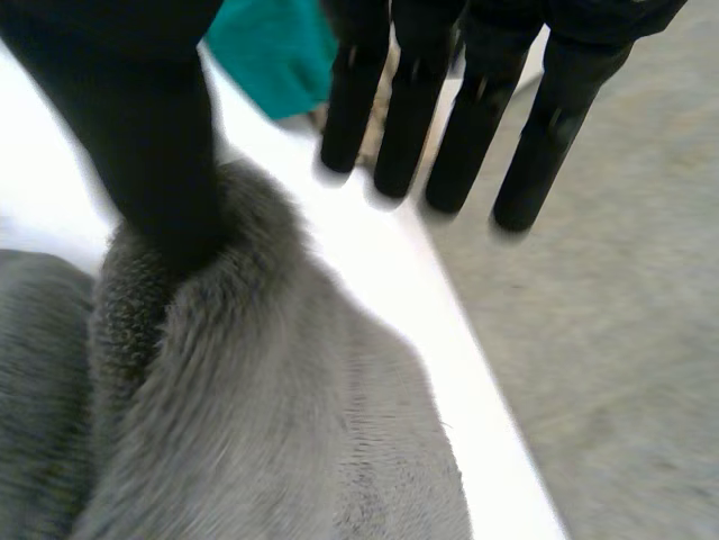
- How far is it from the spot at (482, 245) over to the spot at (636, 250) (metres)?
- I'd say 0.24 m.
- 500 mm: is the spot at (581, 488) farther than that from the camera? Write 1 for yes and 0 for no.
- 1
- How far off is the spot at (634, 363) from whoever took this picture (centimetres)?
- 60 cm or so.
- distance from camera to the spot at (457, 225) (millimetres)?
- That's 860 mm.
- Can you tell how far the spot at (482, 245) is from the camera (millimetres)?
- That's 810 mm.
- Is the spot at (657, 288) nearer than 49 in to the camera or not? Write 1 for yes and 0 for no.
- 1
